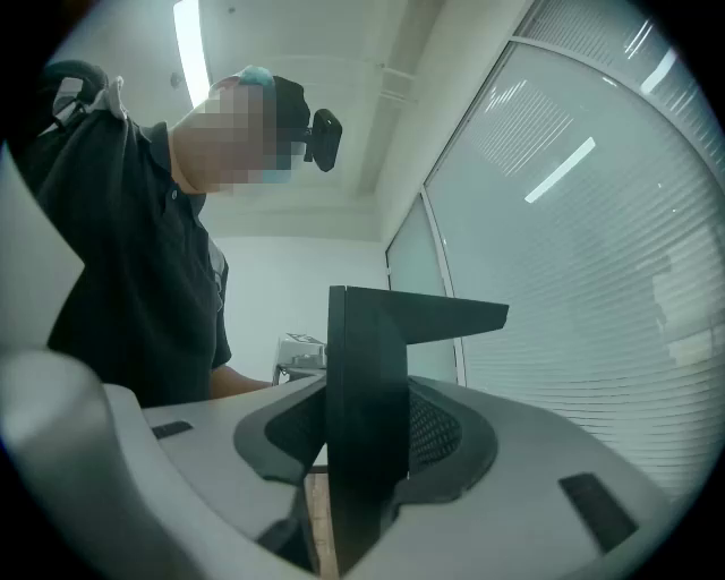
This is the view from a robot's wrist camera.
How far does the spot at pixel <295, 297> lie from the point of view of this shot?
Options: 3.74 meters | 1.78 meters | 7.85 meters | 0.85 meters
1.78 meters
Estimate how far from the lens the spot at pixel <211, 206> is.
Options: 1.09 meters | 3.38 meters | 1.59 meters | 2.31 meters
2.31 meters
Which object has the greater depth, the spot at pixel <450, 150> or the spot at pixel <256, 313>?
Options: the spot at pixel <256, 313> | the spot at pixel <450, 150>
the spot at pixel <256, 313>
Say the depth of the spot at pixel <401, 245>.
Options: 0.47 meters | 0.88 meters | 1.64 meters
1.64 meters
